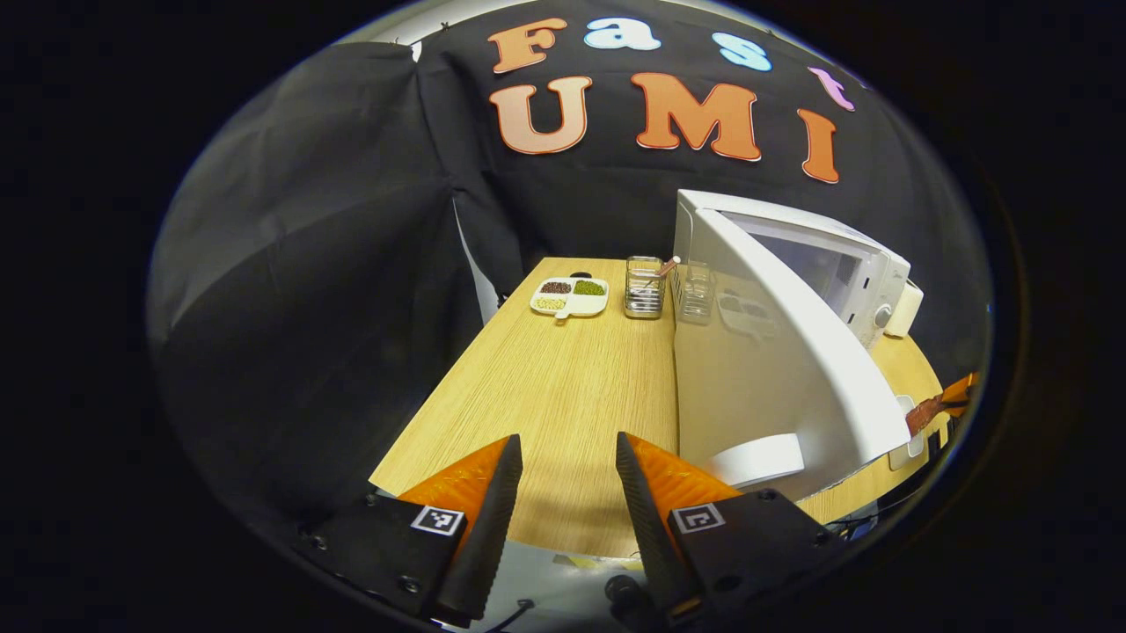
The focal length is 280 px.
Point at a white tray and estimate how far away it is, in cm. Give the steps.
Position in the image: (584, 304)
Edge pixels: (531, 298), (607, 298)
Size in the image = 607 - 531 = 76 px
Real size ≈ 16.0 cm
Depth = focal length × real size / size in the image = 280 × 16.0 / 76 = 58.9 cm
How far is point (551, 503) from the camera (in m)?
0.230
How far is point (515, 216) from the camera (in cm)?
88.9
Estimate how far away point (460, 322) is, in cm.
99.8
